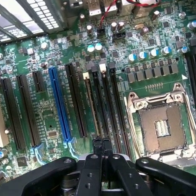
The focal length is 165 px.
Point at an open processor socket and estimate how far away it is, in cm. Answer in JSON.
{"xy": [160, 127], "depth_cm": 20.1}
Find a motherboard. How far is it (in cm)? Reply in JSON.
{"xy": [42, 117], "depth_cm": 20.7}
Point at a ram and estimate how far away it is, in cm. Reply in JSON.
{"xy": [91, 105], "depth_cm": 20.0}
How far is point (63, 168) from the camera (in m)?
0.095
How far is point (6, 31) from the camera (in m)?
0.176
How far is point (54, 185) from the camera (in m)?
0.094
